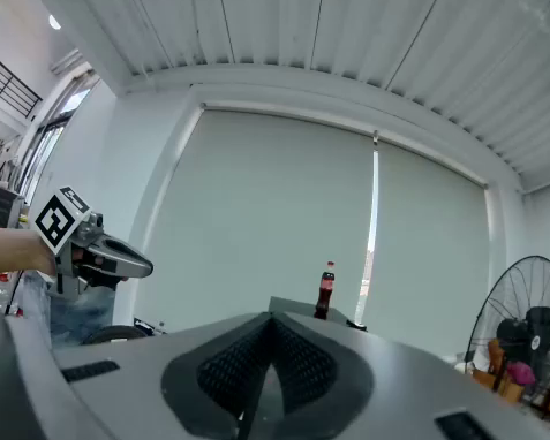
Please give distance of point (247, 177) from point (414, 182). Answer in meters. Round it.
1.5 m.
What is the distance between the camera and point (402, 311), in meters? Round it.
1.1 m.
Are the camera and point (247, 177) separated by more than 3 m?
No.
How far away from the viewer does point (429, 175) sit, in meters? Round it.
1.4 m.
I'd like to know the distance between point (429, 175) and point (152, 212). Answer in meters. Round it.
2.6 m.
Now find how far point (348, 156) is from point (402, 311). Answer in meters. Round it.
1.4 m.
